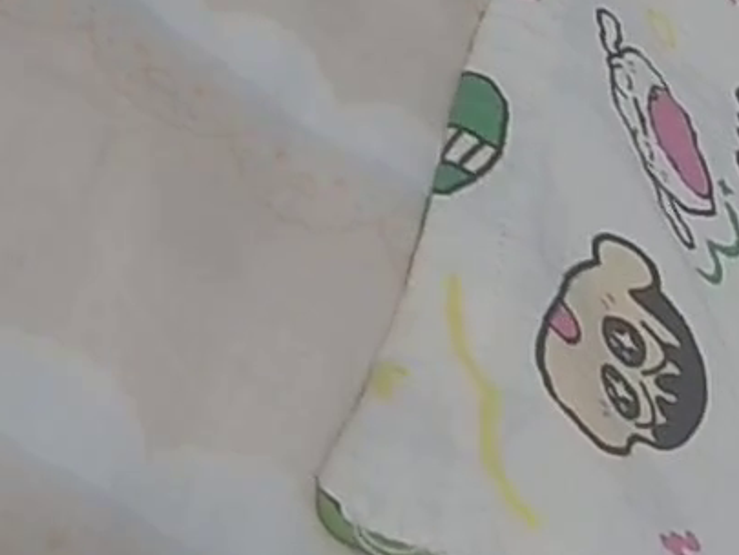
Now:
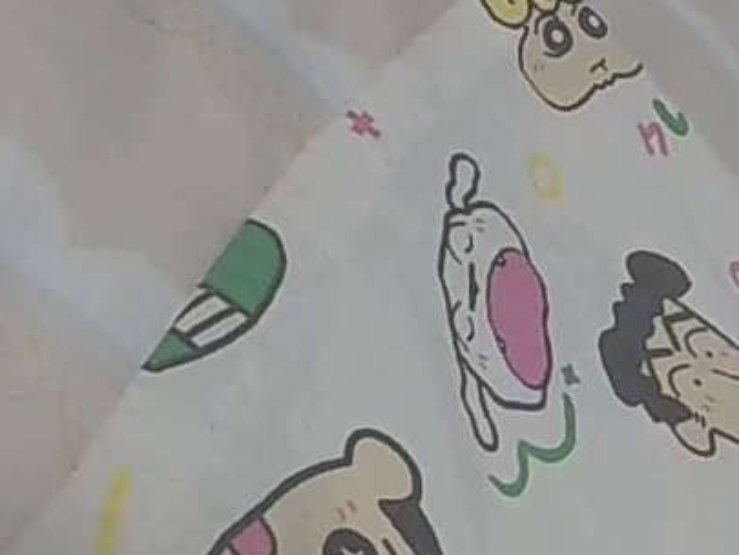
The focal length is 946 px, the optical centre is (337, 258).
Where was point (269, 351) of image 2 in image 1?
[520, 173]
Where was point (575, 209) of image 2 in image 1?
[690, 53]
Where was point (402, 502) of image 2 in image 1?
[646, 290]
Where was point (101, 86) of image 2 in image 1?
out of view
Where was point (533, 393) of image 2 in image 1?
[705, 201]
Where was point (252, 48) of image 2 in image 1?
out of view
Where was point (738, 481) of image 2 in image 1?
out of view
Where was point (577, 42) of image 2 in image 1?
out of view
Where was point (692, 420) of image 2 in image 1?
out of view
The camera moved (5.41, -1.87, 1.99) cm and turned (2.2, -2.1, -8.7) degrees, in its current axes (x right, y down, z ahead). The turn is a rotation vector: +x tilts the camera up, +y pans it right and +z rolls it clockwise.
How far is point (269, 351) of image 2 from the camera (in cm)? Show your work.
Same point in image 1: (520, 173)
Lens distortion: small
With the camera's turn undone = (520, 173) rotated by (-2.2, 2.1, 8.7) degrees = (564, 240)
Disparity in x = 564 − 269 = 295 px
Pixels from centre = 564 − 337 = 227 px
Depth = (focal length × move right − pixels from centre × move ahead) / disparity = (946 × 5.41 − 227 × 1.99) / 295 = (5117.86 − 451.73) / 295 = 4666.13 / 295 = 15.8 cm
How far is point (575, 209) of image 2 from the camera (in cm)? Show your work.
Same point in image 1: (690, 53)
Lens distortion: too large to triangulate
Depth by eye ≈ 21.9 cm
